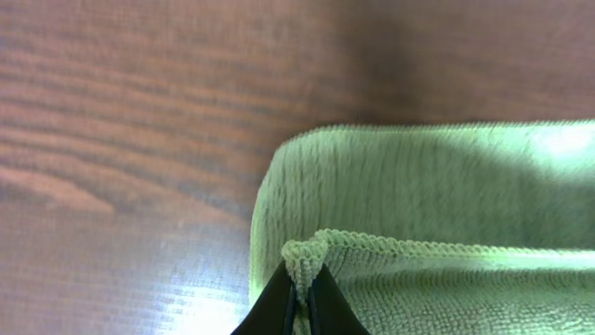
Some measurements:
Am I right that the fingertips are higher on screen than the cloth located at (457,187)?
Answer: no
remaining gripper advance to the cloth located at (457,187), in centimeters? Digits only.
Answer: 6.6
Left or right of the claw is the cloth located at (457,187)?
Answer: right
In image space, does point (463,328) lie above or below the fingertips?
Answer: below
